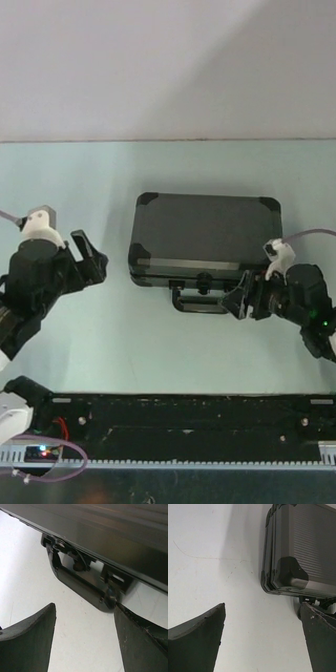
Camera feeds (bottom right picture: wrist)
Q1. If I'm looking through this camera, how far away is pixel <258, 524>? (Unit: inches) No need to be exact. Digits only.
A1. 15

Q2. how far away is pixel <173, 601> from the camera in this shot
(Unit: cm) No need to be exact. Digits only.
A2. 29

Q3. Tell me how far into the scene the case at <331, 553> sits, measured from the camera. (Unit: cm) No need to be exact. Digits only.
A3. 30

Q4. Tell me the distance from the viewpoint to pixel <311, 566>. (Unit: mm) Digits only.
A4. 281

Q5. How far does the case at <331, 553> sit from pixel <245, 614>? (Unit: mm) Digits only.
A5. 226

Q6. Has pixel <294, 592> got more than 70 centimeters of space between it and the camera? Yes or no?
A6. no

